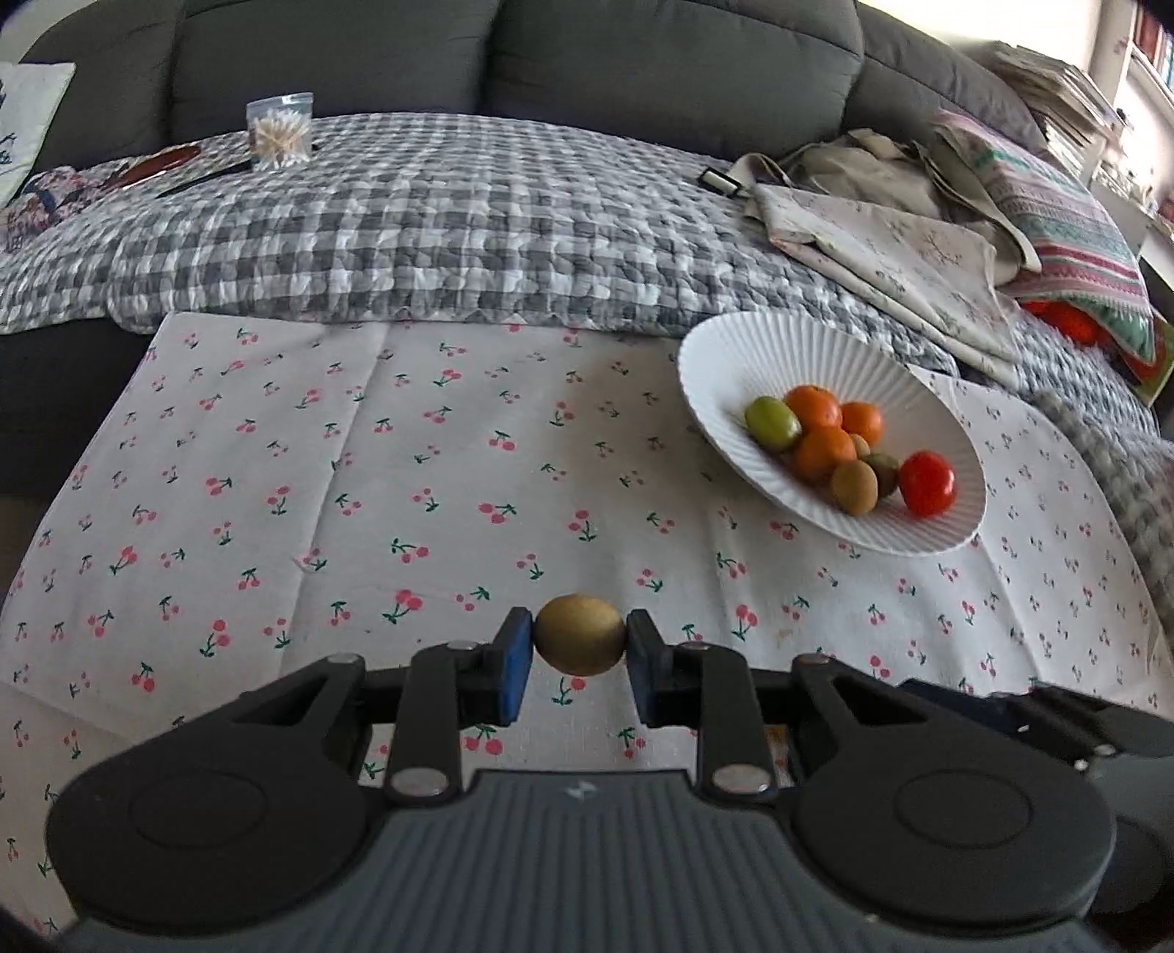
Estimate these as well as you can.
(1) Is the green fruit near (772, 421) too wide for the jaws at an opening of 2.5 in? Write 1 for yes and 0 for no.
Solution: 0
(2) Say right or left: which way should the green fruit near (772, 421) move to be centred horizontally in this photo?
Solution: Left.
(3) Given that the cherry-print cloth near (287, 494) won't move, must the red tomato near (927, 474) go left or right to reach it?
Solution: Left.
